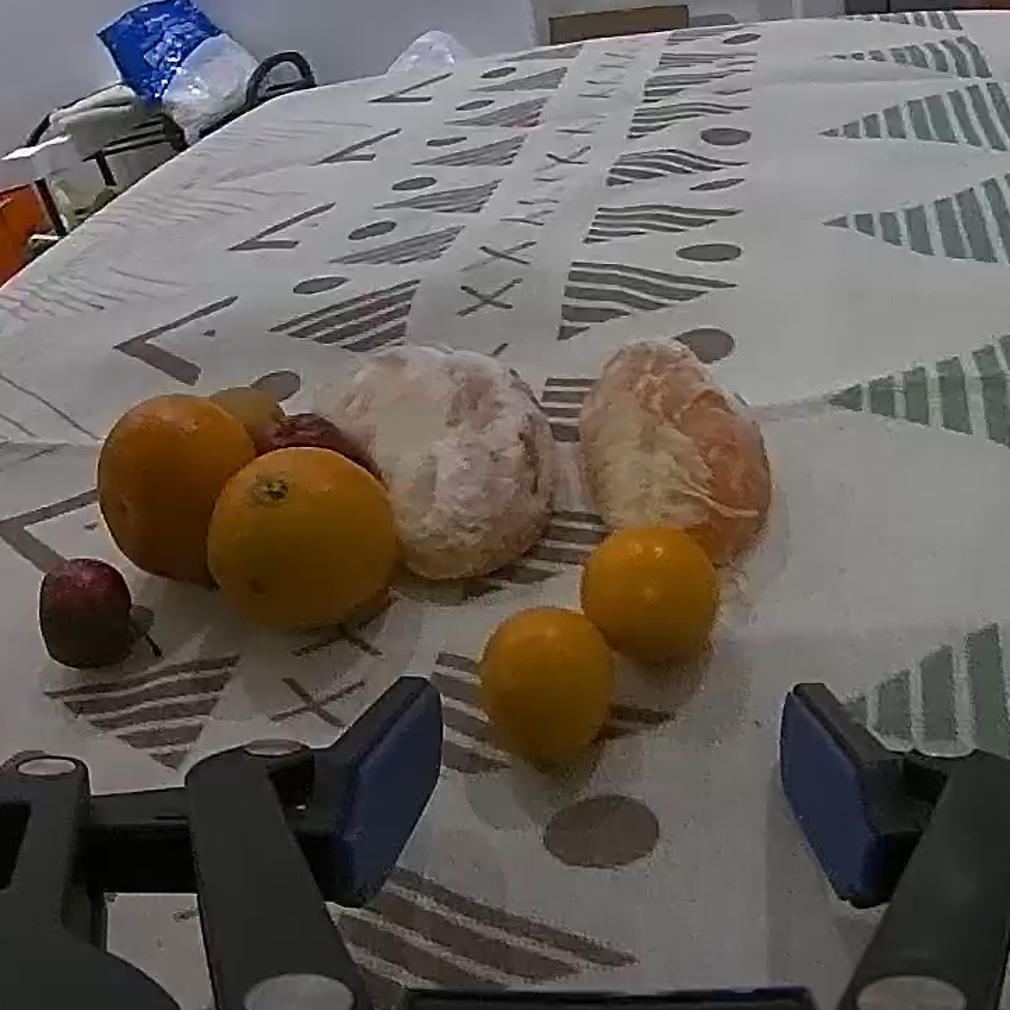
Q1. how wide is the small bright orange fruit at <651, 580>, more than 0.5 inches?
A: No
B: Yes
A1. B

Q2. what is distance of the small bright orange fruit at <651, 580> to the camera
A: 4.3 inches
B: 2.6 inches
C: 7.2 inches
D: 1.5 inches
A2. C

